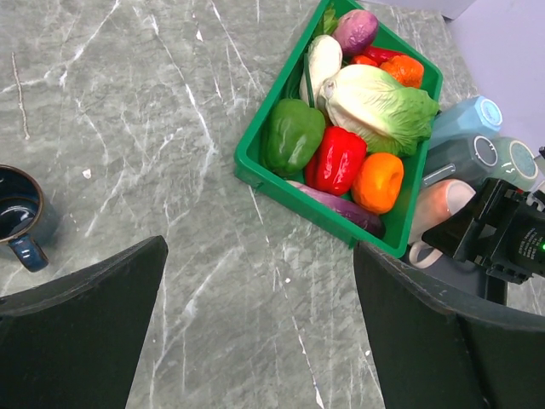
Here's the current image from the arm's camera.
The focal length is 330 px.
How big is the gap between the gripper tips and the mug near 444,199, in mm?

approximately 376 millimetres

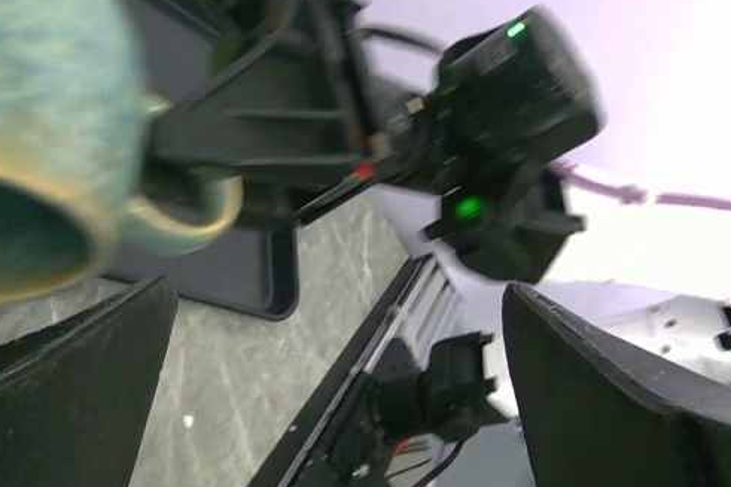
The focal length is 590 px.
How big is the gap between the gripper tips and the teal glazed mug, in mm?

approximately 84 millimetres

